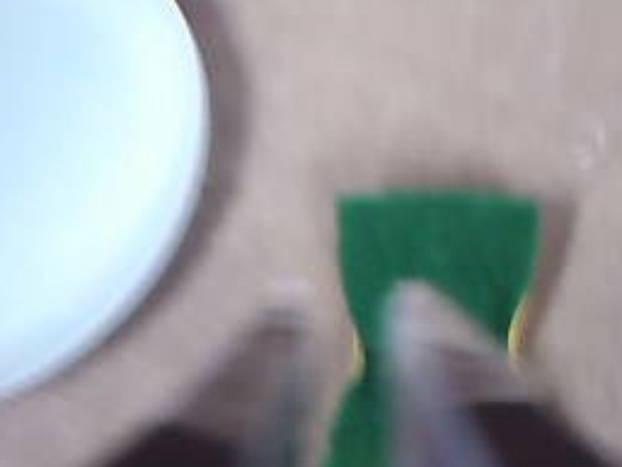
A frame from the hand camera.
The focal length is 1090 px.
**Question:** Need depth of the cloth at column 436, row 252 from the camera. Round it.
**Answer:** roughly 14 inches

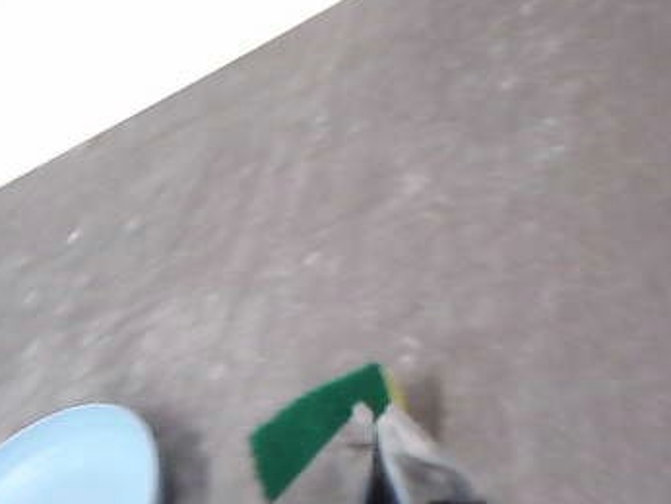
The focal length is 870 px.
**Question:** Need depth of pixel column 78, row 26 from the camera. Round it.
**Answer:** roughly 33 inches

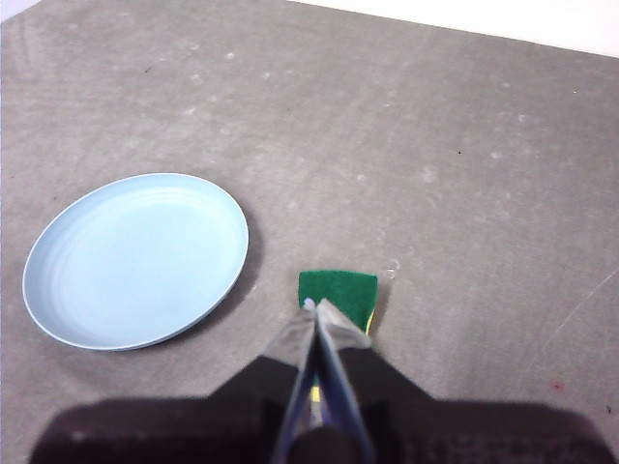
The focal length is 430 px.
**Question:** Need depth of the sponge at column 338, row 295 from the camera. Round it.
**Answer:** roughly 14 inches

